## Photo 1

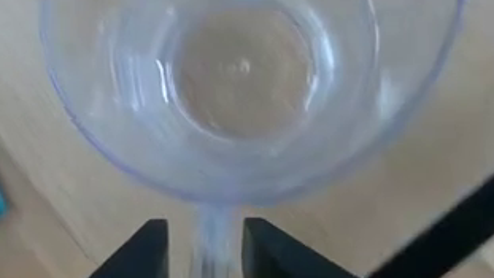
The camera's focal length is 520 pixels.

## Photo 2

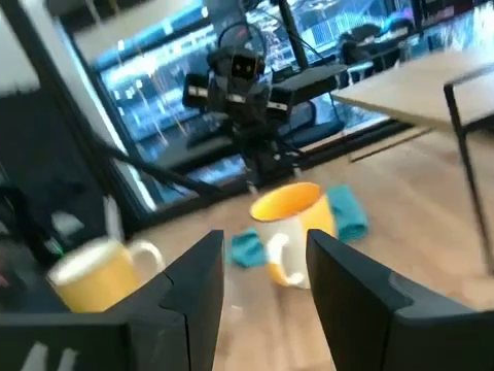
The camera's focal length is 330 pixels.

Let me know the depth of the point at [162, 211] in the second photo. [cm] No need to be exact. 82 centimeters or so.
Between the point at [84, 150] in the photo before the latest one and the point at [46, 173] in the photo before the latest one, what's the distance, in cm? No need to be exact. ~3 centimeters
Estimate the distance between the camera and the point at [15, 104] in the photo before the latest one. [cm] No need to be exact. Around 31 centimeters.
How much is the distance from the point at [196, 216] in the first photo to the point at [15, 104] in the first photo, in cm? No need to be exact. approx 14 centimeters
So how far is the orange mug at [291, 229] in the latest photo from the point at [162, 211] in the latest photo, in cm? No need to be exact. Estimated: 54 centimeters.
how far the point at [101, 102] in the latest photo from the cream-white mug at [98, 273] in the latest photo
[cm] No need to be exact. That's roughly 373 centimeters.
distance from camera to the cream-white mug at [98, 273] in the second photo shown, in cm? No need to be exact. Its depth is about 38 centimeters.
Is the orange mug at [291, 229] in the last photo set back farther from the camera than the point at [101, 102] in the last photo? no
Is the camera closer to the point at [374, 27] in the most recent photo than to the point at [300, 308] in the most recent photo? no
